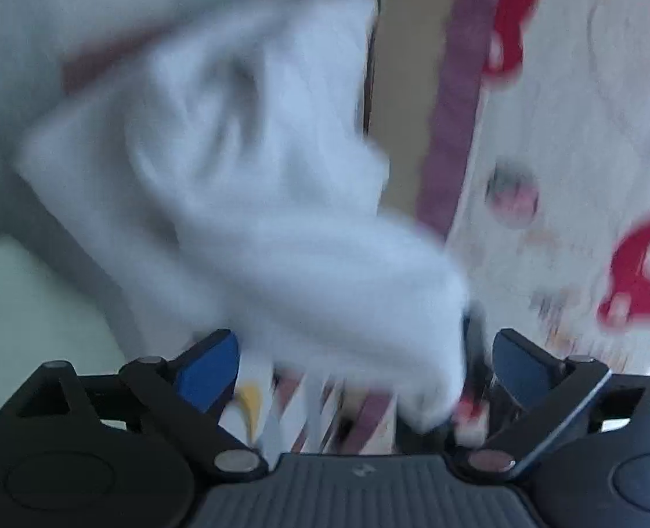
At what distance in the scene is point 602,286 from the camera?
536 mm

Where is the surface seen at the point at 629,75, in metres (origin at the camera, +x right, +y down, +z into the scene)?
(0.336, -0.207, 0.358)

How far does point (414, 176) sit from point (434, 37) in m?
0.182

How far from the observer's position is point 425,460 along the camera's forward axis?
0.064 metres

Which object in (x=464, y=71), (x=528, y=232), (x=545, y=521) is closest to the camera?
(x=545, y=521)

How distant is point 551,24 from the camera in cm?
36.3

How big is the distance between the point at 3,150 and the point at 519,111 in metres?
0.485

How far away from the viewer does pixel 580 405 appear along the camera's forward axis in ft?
0.228

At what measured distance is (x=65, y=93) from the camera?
0.420 feet

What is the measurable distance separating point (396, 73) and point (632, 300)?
1.581 ft

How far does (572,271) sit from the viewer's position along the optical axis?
538mm

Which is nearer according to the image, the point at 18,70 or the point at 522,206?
the point at 18,70

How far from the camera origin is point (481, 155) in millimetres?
490

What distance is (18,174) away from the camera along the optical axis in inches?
4.72

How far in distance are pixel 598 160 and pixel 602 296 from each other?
22.4cm

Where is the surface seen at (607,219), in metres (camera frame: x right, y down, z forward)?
(0.366, -0.054, 0.474)

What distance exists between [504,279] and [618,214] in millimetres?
191

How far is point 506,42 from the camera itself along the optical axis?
1.297 feet

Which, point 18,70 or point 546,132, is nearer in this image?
point 18,70

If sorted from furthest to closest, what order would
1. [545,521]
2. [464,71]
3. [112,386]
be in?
[464,71] > [112,386] > [545,521]

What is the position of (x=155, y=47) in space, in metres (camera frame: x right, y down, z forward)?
(-0.076, -0.093, 0.162)

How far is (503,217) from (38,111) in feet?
1.734

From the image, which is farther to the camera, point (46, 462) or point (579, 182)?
point (579, 182)
